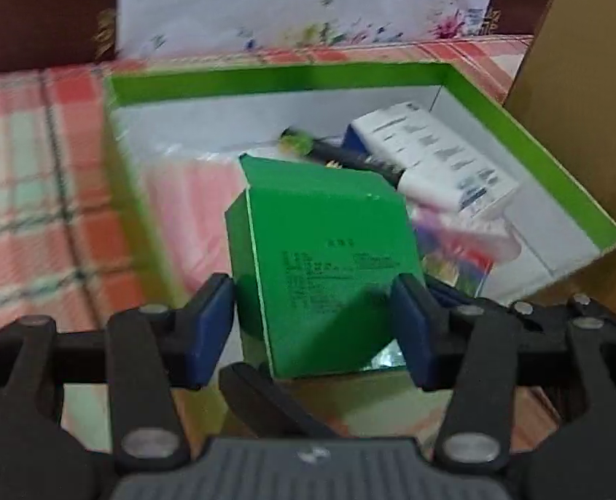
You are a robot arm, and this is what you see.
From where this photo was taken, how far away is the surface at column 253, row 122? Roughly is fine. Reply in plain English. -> Roughly 360 mm from the viewpoint.
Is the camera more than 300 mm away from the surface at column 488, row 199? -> Yes.
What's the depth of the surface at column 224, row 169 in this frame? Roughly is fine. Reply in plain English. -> Somewhere near 308 mm.
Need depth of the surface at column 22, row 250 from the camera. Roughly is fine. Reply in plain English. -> It's about 274 mm away.
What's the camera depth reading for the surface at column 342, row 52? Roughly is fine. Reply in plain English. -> The camera is 522 mm from the surface at column 342, row 52.
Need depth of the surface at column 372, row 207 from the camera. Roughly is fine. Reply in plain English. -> 160 mm, roughly.
